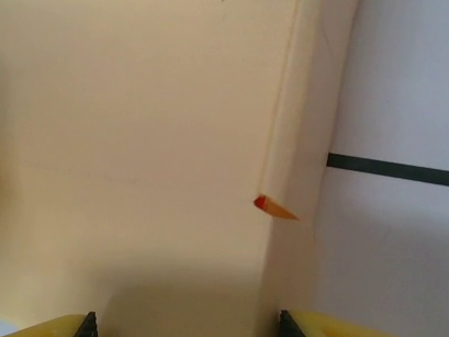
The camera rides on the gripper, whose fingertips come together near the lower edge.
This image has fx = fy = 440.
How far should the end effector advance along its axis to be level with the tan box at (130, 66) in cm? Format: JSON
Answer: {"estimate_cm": 3.9}
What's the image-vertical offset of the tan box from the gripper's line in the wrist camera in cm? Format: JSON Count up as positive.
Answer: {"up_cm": 4.9}
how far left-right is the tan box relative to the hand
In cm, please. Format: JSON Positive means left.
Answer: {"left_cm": 1.4}
